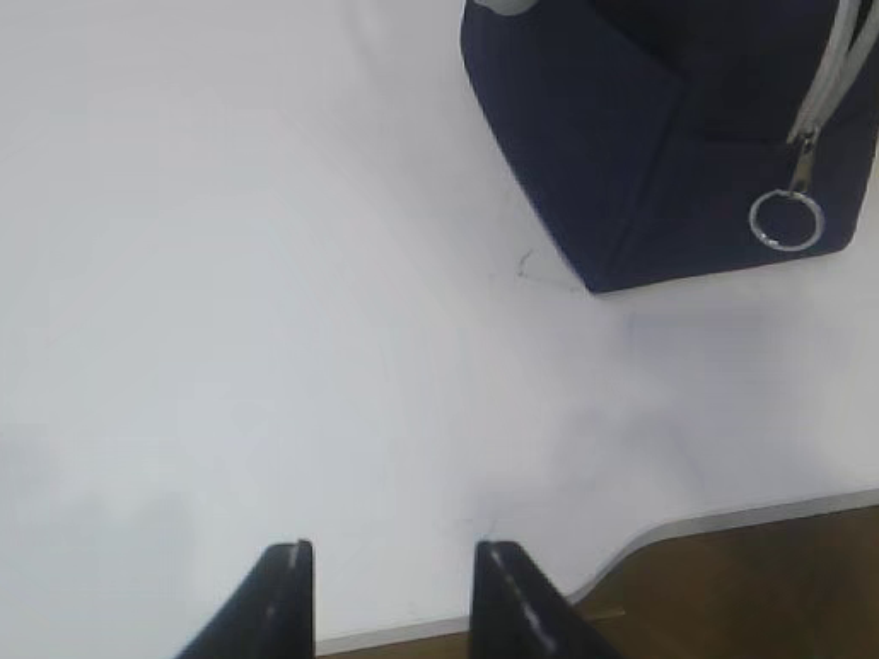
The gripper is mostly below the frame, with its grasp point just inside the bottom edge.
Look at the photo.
How far are you from the bag near (681,137)? Measure from the fingertips. No need to be exact.
roughly 11 inches
